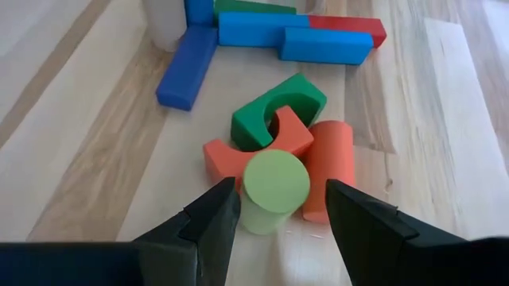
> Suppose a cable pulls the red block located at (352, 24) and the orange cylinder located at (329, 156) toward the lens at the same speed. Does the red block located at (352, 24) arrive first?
No
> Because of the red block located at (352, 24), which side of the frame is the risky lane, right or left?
Right
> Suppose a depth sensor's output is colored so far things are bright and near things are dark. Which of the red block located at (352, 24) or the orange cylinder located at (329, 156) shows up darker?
The orange cylinder
